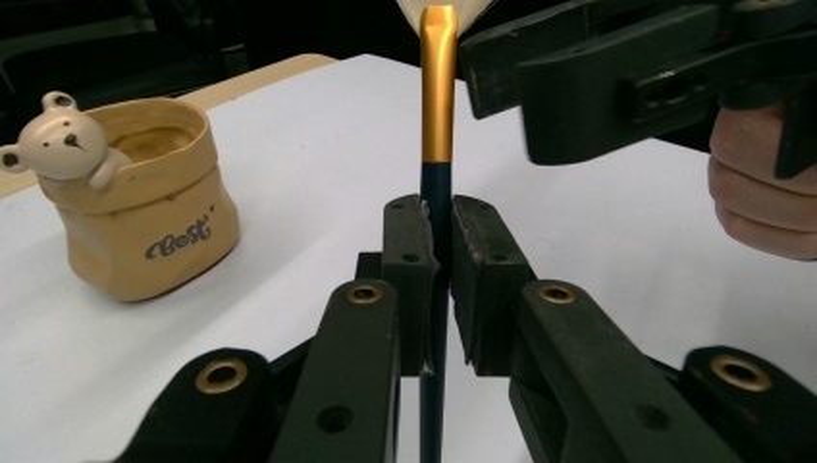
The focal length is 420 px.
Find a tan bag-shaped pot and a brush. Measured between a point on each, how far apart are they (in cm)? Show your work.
Tan bag-shaped pot: at (151, 226), depth ~ 19.4 cm
Brush: at (440, 20), depth ~ 8.3 cm
Difference across the image ~ 13.3 cm
Depth difference = 19.4 - 8.3 = 11.1 cm
Straight-line distance = sqrt(difference across the image**2 + depth difference**2) = sqrt(13.3**2 + 11.1**2) = 17.3 cm
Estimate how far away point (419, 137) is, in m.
0.36
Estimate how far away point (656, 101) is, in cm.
8.7
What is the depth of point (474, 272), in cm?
7.8
